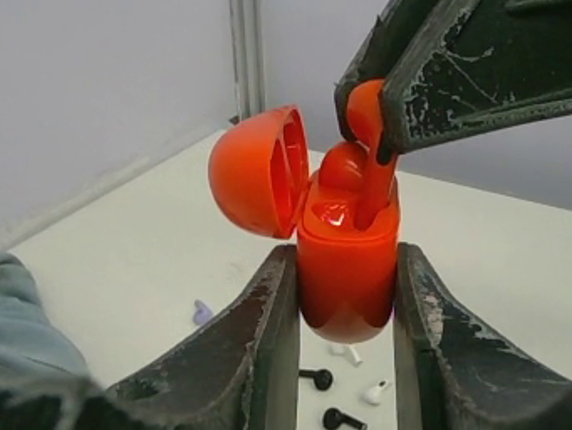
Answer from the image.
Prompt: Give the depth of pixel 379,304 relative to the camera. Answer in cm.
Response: Pixel 379,304 sits about 13.0 cm away.

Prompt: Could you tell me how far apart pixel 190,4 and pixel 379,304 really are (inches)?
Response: The distance is about 32.2 in.

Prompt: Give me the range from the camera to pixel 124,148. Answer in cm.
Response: It's roughly 84.7 cm from the lens.

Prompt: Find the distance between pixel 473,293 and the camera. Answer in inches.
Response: Somewhere near 24.5 in.

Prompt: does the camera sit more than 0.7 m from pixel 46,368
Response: no

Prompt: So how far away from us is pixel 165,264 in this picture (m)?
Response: The camera is 0.690 m from pixel 165,264.

